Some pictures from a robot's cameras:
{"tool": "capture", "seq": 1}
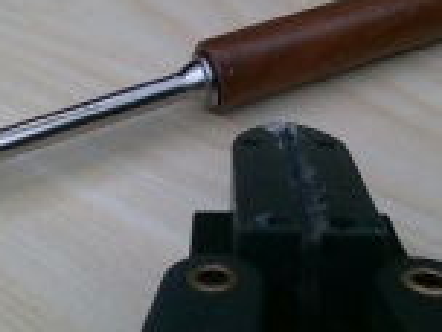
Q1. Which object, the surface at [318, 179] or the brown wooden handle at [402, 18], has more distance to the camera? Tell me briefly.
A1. the brown wooden handle at [402, 18]

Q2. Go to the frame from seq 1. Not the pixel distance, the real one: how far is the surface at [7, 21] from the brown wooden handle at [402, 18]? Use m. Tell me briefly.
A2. Close to 0.109 meters.

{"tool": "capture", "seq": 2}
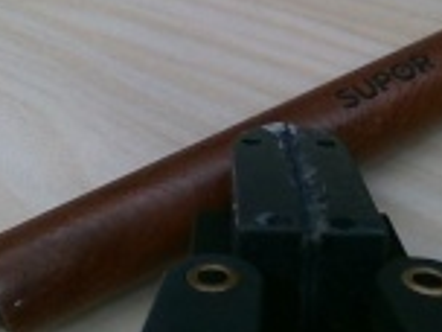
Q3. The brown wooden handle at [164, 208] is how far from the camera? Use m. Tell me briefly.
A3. I'd say 0.103 meters.

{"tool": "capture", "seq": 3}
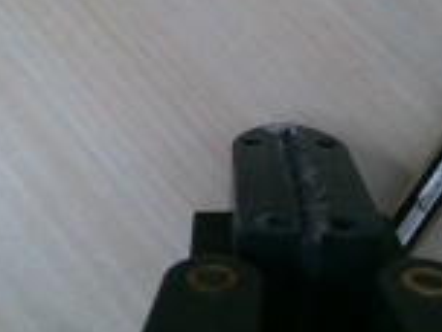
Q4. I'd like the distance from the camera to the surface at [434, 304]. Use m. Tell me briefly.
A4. Roughly 0.066 meters.

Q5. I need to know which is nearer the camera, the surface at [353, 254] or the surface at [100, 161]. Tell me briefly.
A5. It looks like the surface at [353, 254] is nearer.

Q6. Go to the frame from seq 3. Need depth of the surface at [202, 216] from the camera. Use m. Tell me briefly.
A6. Roughly 0.094 meters.

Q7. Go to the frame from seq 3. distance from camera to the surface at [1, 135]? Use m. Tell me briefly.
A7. I'd estimate 0.120 meters.

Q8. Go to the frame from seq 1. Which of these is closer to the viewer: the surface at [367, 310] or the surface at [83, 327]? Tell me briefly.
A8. The surface at [367, 310] is closest.

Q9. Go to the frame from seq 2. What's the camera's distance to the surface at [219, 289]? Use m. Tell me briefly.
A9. I'd say 0.069 meters.

